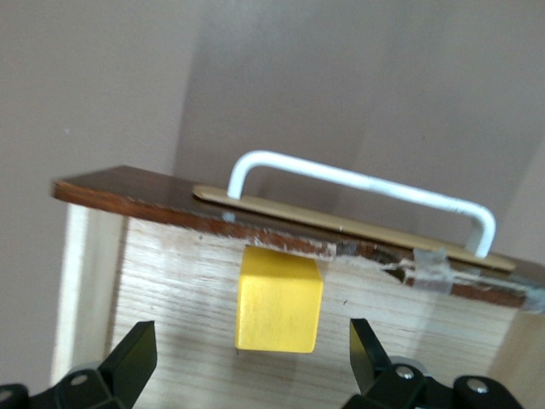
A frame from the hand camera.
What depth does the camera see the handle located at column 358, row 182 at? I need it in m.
Roughly 0.190 meters.

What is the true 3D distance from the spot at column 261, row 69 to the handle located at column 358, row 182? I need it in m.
Around 0.170 meters.

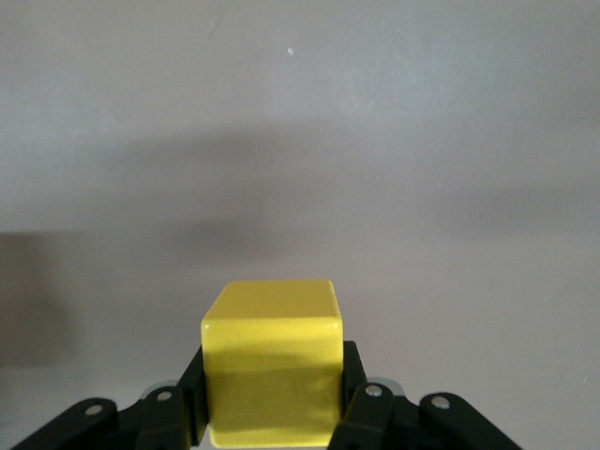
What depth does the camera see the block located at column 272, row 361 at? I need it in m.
Roughly 0.124 meters.

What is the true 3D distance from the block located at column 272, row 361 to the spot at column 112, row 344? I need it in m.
Around 0.392 meters.

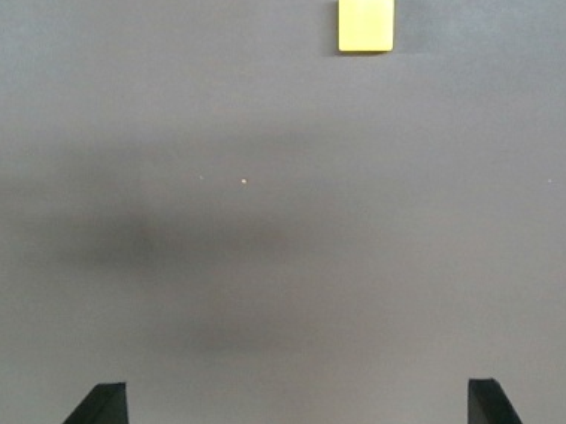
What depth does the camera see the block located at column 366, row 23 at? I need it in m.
Roughly 0.511 meters.

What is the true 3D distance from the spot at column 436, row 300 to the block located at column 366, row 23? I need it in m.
Around 0.299 meters.

